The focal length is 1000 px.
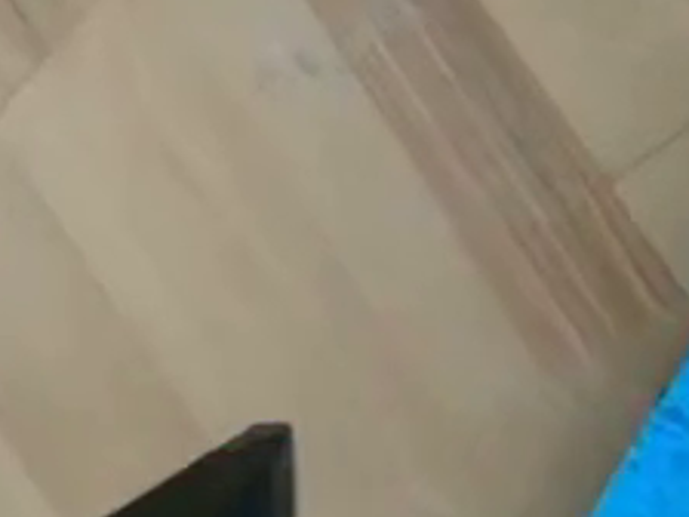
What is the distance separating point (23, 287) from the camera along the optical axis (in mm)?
210

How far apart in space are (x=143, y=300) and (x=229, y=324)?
19 millimetres

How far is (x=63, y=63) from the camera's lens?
0.192 meters

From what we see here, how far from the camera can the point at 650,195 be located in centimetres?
14.8

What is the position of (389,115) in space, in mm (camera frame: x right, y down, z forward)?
(8, -23, 164)

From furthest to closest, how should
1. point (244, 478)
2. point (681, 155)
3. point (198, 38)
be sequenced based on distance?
point (198, 38) > point (681, 155) > point (244, 478)

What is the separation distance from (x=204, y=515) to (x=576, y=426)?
9.6cm

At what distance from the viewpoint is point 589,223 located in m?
0.153

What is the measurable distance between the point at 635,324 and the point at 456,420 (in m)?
0.037

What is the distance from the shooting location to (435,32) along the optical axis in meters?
0.158

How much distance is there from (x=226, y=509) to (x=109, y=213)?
0.400 feet

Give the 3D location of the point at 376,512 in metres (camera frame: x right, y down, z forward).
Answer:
(0.006, 0.047, 0.184)

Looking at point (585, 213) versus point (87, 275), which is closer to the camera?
point (585, 213)

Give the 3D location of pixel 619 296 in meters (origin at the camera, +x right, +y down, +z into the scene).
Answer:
(0.044, 0.006, 0.153)

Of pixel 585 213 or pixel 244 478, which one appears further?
pixel 585 213

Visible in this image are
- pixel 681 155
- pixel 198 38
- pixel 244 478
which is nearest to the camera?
pixel 244 478

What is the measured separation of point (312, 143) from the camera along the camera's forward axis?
0.565ft

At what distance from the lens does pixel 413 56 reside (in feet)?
0.525

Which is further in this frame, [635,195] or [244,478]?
[635,195]

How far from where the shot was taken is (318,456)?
0.612 feet

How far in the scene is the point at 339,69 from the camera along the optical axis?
6.56 inches

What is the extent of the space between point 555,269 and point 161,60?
8.0 centimetres

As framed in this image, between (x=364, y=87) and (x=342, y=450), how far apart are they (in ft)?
0.218
